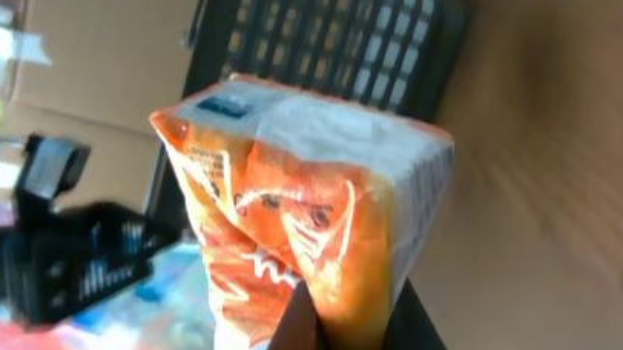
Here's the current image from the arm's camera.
Point x=384, y=284 sits 80 millimeters from the camera.
Comparing point x=594, y=287 and point x=365, y=313, the smaller distance from the camera belongs to point x=365, y=313.
From where the picture was taken, point x=410, y=303 is about 80 millimeters away.
